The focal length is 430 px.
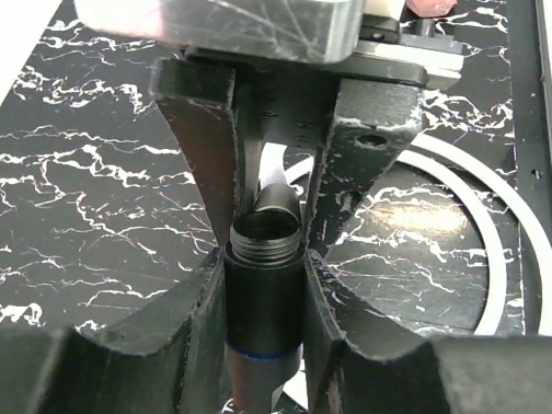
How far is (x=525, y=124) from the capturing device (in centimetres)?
48.3

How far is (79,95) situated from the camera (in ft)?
2.01

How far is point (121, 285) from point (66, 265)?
0.08 meters

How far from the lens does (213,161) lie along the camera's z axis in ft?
0.43

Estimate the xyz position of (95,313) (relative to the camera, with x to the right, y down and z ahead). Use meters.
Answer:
(-0.194, 0.115, 0.456)

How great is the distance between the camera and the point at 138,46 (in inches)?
25.22

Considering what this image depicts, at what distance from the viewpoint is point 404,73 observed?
10.4cm

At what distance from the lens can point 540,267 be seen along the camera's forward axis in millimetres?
397

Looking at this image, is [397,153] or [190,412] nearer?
[190,412]

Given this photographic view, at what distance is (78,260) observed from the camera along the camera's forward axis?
0.49 metres

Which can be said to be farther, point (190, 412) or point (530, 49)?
point (530, 49)

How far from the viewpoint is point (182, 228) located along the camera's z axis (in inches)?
19.17

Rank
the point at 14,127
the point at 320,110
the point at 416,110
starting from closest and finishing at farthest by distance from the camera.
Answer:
1. the point at 416,110
2. the point at 320,110
3. the point at 14,127

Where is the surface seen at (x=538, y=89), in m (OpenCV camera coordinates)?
(0.308, -0.139, 0.501)

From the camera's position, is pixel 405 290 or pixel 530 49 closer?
pixel 405 290

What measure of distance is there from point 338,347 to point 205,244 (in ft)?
1.35

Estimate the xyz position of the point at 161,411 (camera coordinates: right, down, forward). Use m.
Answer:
(-0.015, 0.027, 0.056)

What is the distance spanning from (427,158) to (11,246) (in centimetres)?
50.1

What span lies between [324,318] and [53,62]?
717 millimetres

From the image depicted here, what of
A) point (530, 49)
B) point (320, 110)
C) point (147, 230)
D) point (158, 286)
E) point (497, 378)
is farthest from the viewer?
point (530, 49)

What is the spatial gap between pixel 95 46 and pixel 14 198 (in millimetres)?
272

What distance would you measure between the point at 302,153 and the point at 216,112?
399 millimetres

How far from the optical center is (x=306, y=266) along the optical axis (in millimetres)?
128
